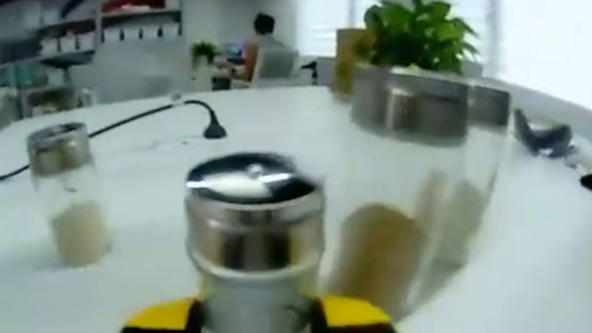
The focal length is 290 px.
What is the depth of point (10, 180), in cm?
28.6
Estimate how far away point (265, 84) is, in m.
2.48
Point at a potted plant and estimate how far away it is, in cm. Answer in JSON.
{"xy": [416, 35], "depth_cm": 65.8}
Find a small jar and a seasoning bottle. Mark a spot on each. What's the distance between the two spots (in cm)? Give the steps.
Small jar: at (68, 189), depth ≈ 14.6 cm
Seasoning bottle: at (253, 259), depth ≈ 7.2 cm
Difference in the image plane ≈ 11.3 cm
Depth difference = 14.6 - 7.2 = 7.4 cm
Straight-line distance = √(difference in the image plane² + depth difference²) = √(11.3² + 7.4²) = 13.5 cm
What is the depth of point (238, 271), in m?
0.07
